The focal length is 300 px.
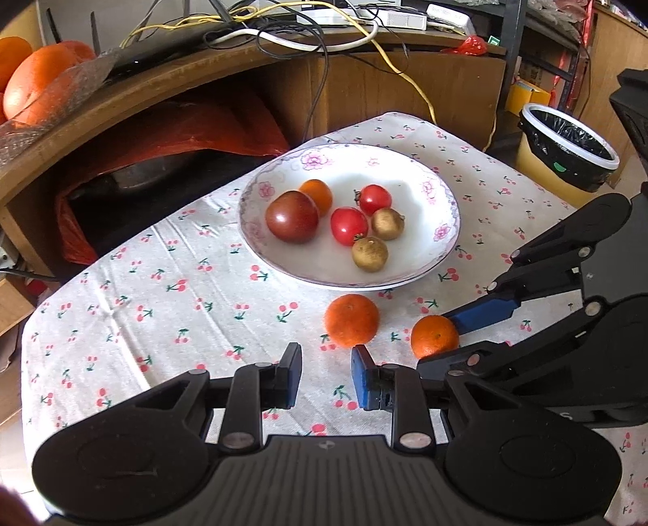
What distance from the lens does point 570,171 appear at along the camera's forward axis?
0.41 meters

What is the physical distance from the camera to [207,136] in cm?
31.0

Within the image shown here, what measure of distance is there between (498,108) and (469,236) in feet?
1.70

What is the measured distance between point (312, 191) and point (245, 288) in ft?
0.32

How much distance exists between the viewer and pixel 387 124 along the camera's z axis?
0.36 metres

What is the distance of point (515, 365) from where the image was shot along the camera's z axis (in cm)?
10.0

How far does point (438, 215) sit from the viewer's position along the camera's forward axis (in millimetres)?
240

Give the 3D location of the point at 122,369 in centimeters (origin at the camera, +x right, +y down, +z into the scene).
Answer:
(-14.7, 6.4, 17.6)

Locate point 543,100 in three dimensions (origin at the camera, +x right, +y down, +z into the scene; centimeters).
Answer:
(76.3, -63.0, 69.6)

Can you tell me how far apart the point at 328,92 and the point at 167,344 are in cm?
33.3

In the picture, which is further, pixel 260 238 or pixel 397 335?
pixel 260 238

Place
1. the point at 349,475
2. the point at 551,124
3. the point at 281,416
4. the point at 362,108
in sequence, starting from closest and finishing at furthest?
1. the point at 349,475
2. the point at 281,416
3. the point at 362,108
4. the point at 551,124

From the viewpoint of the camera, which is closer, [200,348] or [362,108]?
[200,348]

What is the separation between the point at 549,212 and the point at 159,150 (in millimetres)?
449

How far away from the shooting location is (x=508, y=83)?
1.536 ft

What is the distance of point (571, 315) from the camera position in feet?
0.29

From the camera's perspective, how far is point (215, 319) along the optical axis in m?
0.20

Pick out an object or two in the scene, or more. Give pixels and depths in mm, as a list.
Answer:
- dark tomato [292,217]: 215 mm
- white floral plate [442,243]: 211 mm
- red bag [182,130]: 300 mm
- larger mandarin [351,321]: 178 mm
- smaller mandarin [433,337]: 161 mm
- black liner [567,158]: 401 mm
